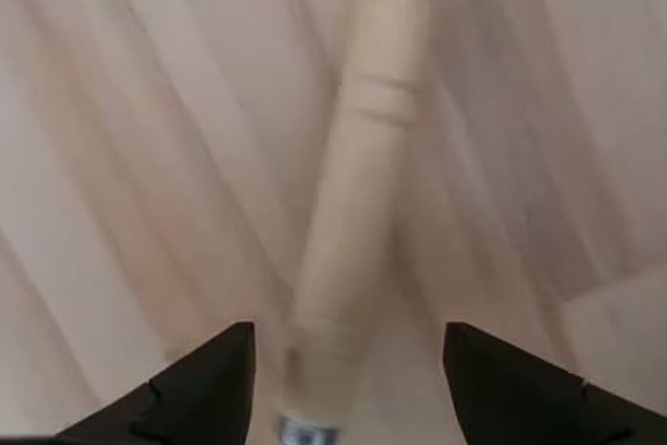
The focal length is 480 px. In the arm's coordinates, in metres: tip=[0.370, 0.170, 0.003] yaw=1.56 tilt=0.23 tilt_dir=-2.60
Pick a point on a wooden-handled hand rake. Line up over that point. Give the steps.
Wooden-handled hand rake: pixel (351, 215)
Spot straight below the gripper: (354, 348)
Gap right in the image ≈ -0.001 m
Gap up in the image ≈ 0.030 m
Image right, in the arm's axes = (cos(yaw), sin(yaw)) = (cos(1.56), sin(1.56)) = (0.011, 1.000)
Image up, in the arm's axes = (-sin(yaw), cos(yaw)) = (-1.000, 0.011)
Move = gap right × image right + gap up × image up = -0.001 × (0.011, 1.000) + 0.030 × (-1.000, 0.011) = (-0.030, -0.001) m
Goal = tip + move = (0.370, 0.170) + (-0.030, -0.001) = (0.340, 0.169) m
Distance to move = √((-0.030)² + (-0.001)²) = 0.030 m
Lined up before moving (within 0.02 m)? 0.030 ≥ 0.02, so no
